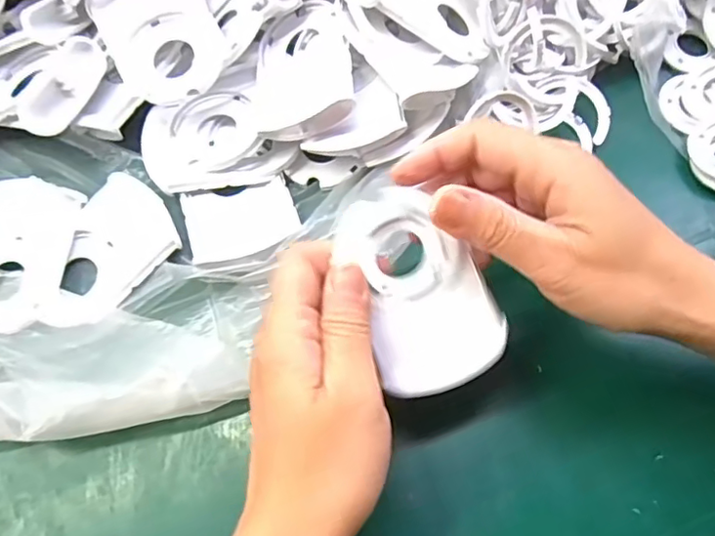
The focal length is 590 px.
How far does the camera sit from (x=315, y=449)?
206mm

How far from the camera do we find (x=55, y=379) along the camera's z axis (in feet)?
0.942

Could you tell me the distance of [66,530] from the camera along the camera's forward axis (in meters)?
0.283

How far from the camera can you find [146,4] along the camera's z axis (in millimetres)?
342

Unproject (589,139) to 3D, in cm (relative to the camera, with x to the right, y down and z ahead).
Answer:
(14.1, -7.8, 34.5)

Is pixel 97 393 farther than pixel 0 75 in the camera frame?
No

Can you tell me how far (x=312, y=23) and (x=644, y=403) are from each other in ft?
0.898

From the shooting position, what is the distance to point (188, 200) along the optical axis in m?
0.344

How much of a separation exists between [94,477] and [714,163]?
0.369 m

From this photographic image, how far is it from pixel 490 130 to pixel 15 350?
0.802 ft

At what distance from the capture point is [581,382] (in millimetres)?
288

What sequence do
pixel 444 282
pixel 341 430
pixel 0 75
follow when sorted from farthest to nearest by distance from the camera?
pixel 0 75
pixel 444 282
pixel 341 430

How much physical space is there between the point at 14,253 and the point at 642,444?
34.0cm

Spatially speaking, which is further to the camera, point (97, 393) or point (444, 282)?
point (97, 393)

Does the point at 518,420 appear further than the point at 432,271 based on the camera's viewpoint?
Yes

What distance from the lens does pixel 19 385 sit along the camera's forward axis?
28.4 centimetres

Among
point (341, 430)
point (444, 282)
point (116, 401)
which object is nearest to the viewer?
point (341, 430)

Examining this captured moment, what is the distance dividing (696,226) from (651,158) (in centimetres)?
5.1

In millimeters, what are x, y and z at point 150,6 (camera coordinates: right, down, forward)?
(-111, -143, 342)

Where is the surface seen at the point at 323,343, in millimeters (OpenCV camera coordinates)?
(-12, 30, 234)

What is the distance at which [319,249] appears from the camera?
0.251 meters

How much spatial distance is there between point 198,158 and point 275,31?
0.287 feet

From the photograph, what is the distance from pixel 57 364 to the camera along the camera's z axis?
0.291m
